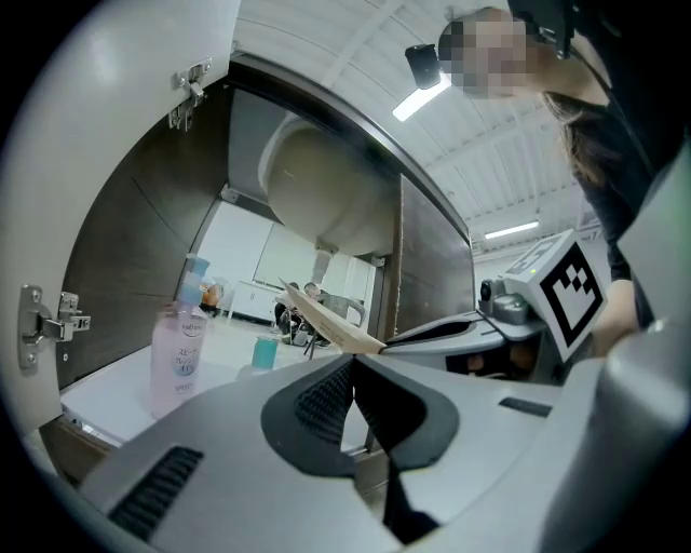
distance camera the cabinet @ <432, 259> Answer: 0.28 m
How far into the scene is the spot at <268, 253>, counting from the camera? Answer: 3.75 m
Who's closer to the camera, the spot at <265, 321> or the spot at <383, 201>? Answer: The spot at <383, 201>
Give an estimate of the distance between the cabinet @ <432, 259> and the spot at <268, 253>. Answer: 4.10 m
